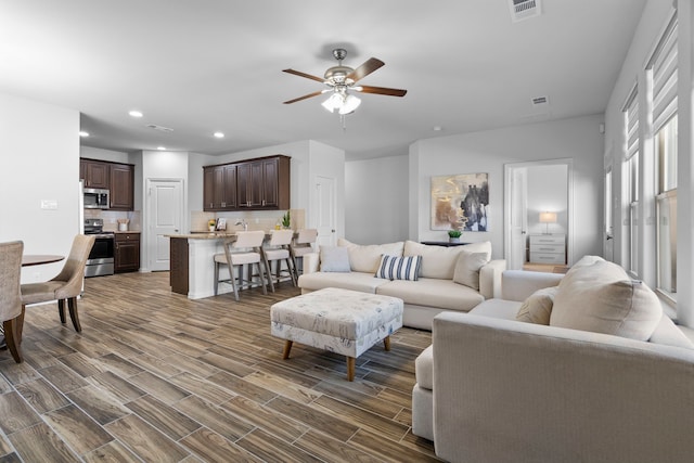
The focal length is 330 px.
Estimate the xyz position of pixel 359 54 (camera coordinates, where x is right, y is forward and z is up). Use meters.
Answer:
(0.12, 3.11, 1.65)

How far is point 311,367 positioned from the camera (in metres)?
2.47

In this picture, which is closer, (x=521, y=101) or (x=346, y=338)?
(x=346, y=338)

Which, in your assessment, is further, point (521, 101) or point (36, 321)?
point (521, 101)

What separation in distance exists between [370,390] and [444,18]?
2.76m

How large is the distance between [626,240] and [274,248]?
4953 millimetres

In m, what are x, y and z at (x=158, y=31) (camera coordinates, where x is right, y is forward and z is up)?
(-1.54, 2.73, 1.63)

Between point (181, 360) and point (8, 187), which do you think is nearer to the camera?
point (181, 360)

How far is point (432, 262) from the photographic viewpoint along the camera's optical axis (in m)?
3.75

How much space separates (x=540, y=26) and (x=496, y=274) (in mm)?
2091

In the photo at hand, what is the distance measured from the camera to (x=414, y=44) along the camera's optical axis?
9.67 feet

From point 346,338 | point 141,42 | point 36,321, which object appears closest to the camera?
point 346,338

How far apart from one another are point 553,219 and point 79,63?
9282 millimetres

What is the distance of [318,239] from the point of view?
6844 mm

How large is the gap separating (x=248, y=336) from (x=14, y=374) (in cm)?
160

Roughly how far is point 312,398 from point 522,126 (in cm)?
529

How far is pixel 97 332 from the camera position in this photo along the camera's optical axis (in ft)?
10.6

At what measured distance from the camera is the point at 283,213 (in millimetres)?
6938

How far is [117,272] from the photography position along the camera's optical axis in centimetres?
685

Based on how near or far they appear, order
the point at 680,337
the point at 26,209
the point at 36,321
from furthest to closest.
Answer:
1. the point at 26,209
2. the point at 36,321
3. the point at 680,337

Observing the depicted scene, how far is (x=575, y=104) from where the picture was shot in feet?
14.5

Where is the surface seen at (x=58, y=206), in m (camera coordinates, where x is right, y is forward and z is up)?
(-3.93, 4.54, 0.34)

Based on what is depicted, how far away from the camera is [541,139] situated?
525 cm
